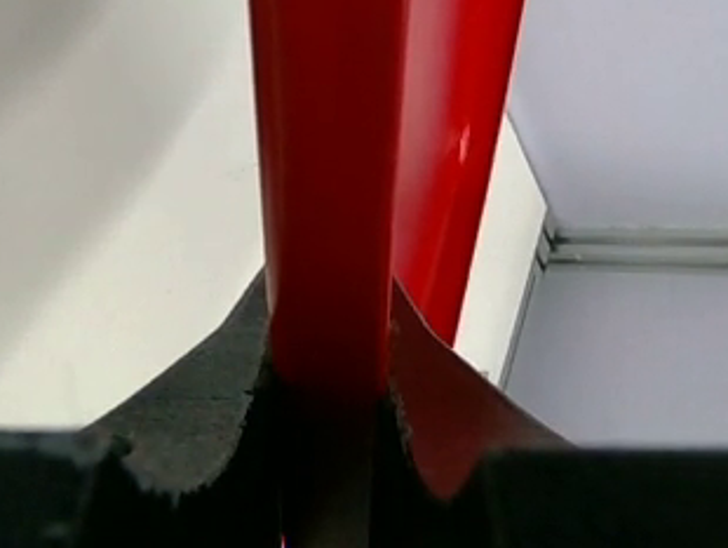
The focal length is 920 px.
Looking through the camera, the spot at pixel (191, 85) is about 40.0cm away.
Looking through the camera, the spot at pixel (172, 306) is about 39.9cm away.
Looking through the camera, the spot at pixel (304, 116) is about 7.5cm away.
Looking through the camera, the spot at pixel (362, 52) is about 7.1cm away.
Looking through the camera, the spot at pixel (705, 90) is about 68.6cm away.
Looking through the camera, the spot at pixel (217, 436) is about 7.8cm away.
The spot at pixel (224, 370) has a depth from the camera of 9.5cm.
The spot at pixel (362, 52) and the spot at pixel (191, 85) are 34.4cm apart.
